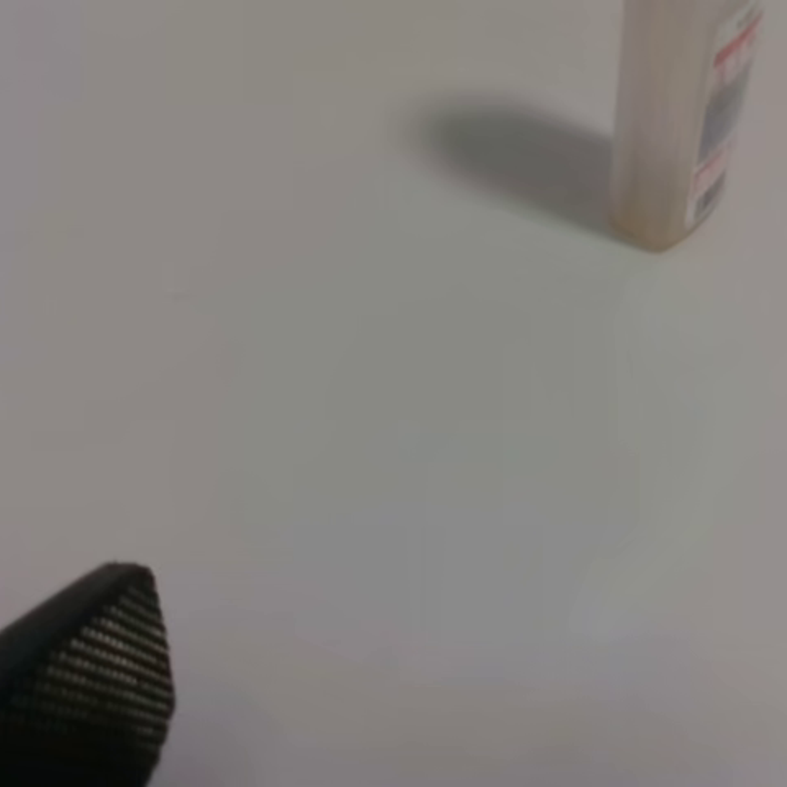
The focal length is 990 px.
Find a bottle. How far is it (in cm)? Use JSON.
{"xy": [686, 113], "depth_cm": 39.1}
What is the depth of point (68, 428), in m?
0.379
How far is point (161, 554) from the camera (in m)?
0.346
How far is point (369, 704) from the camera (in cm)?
31.3
